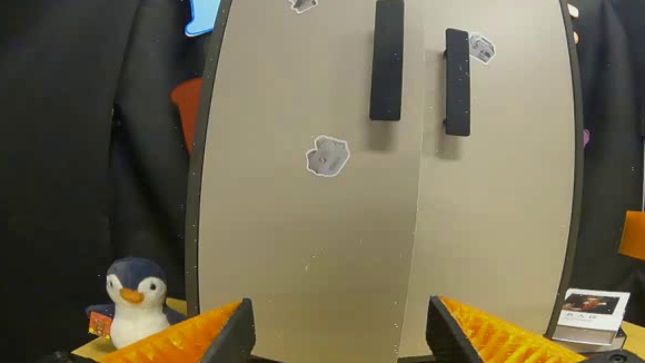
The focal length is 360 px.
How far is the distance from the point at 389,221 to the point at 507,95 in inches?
9.65

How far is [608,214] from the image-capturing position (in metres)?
0.93

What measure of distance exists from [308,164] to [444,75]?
208 mm

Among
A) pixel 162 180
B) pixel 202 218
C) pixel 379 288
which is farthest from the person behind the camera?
pixel 162 180

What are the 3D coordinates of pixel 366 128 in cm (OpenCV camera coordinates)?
(4.7, -6.5, 38.5)

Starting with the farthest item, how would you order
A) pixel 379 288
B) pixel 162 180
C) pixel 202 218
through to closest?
1. pixel 162 180
2. pixel 202 218
3. pixel 379 288

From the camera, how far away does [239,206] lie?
427mm

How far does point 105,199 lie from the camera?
0.94m

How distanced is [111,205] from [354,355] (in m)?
0.94

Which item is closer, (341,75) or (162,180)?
(341,75)

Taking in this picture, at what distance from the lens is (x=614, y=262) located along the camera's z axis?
3.139ft

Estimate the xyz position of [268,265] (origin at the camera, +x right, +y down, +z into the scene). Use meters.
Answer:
(-0.065, 0.114, 0.418)

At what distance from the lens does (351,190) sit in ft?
1.28

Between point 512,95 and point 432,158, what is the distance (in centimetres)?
15.2

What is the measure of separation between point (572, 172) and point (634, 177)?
0.86 m

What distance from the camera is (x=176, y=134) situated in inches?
41.89

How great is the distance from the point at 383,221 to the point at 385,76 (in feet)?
0.58

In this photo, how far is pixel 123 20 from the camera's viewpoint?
0.95 meters

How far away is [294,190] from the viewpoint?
408mm

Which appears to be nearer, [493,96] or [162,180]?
[493,96]

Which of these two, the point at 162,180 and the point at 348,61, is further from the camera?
the point at 162,180

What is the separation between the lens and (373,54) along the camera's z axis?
0.37m

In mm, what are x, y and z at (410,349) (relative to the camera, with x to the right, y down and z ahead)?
(112, 260, 428)
